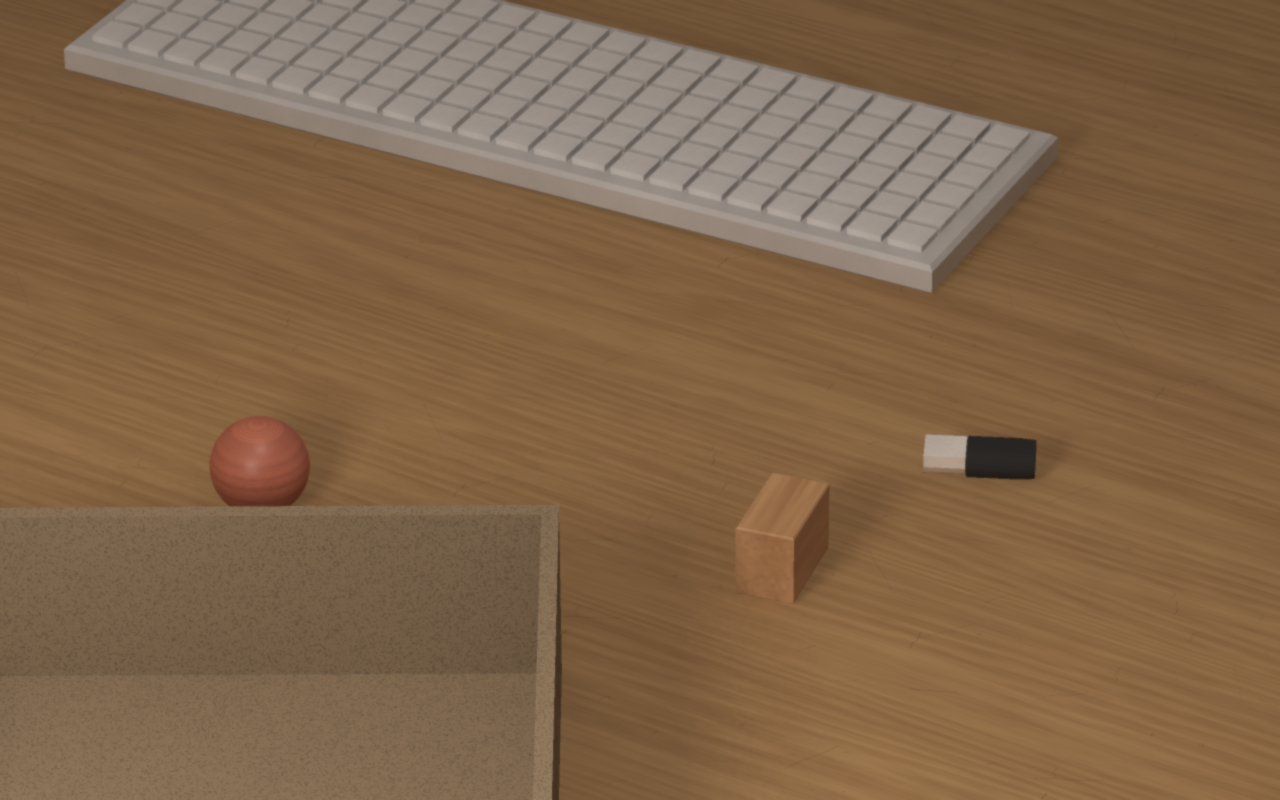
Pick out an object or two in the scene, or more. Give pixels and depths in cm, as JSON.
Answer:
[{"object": "block", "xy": [782, 538], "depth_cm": 210.4}, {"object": "ball", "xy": [259, 463], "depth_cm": 214.9}]

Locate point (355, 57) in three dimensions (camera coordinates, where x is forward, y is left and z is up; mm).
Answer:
(2465, 128, 154)

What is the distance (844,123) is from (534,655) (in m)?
0.421

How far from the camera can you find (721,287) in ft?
7.619

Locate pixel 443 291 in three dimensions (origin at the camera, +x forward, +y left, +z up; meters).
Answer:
(2.321, 0.083, 0.046)

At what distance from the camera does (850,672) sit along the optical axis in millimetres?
2080

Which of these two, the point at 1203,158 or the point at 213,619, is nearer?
the point at 213,619

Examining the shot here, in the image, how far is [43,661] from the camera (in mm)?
2074

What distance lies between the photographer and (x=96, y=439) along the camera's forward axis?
2.224 meters

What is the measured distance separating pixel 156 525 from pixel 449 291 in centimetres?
31.1

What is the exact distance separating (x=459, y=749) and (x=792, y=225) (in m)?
0.389

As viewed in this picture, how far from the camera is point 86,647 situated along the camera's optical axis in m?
2.070

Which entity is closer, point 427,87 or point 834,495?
point 834,495

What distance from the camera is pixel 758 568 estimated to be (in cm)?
211.6

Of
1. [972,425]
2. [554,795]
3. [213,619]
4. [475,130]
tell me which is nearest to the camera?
[554,795]

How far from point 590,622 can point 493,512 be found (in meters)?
0.091

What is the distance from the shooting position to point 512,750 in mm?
2034

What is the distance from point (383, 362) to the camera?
7.457 feet
